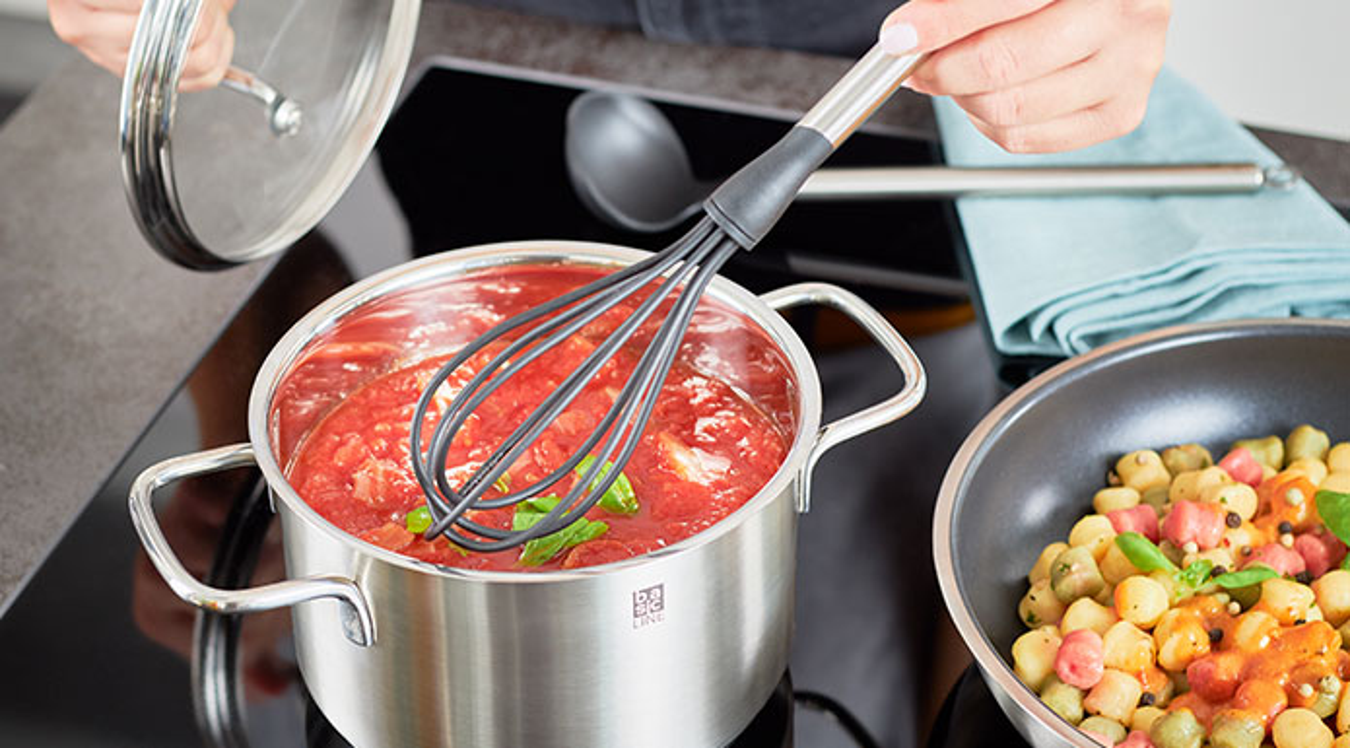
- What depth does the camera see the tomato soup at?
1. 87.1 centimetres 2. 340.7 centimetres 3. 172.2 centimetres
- 1
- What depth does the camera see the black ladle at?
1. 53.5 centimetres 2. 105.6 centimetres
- 2
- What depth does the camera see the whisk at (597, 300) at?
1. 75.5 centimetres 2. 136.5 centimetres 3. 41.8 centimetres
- 1
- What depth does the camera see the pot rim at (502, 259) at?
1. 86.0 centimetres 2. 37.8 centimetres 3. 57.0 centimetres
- 1
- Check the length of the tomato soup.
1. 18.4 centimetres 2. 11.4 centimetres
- 1
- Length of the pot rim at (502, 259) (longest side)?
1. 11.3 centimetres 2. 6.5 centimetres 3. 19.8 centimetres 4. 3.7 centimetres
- 3
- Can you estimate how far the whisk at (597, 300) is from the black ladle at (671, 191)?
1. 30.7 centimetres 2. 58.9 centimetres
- 1
